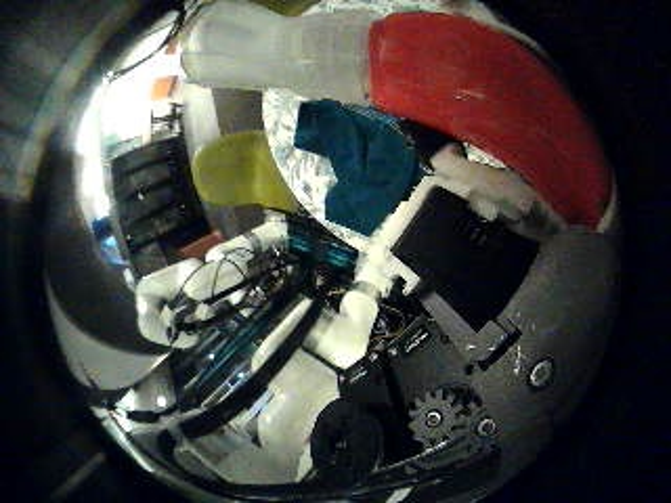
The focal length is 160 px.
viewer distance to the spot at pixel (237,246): 50.4 cm
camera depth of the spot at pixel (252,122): 135.4 cm
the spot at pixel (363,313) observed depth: 34.6 cm
